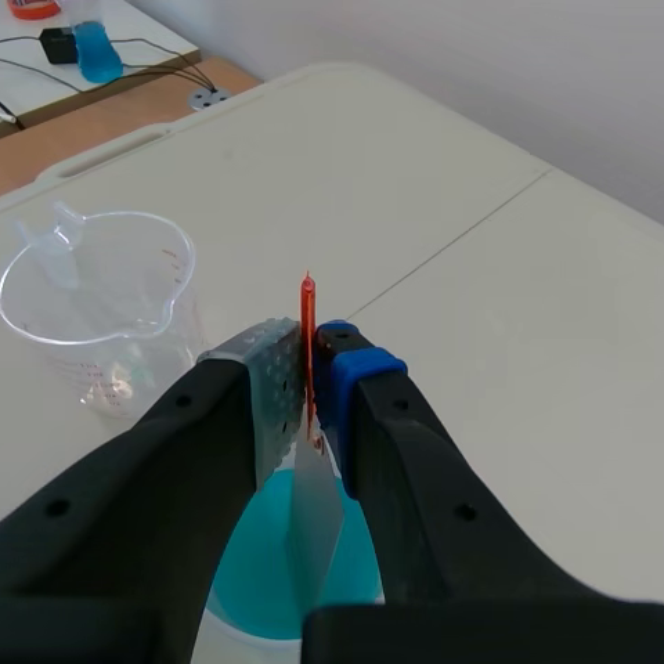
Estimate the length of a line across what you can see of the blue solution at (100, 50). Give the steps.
Physical size ~ 5.9 cm
Edges: (78, 58), (112, 46)
Size in the image = sqrt((112 - 78)**2 + (58 - 46)**2) = 36 px
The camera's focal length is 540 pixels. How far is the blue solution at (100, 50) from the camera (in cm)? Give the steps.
Depth = focal length * physical size / size in the image = 540 * 5.9 / 36 = 88.5 cm
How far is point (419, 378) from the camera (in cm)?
34.6
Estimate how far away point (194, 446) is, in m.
0.083
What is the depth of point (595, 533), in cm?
29.3
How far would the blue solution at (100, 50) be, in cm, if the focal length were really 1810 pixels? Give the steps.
Depth = focal length * physical size / size in the image = 1810 * 5.9 / 36 = 296.6 cm
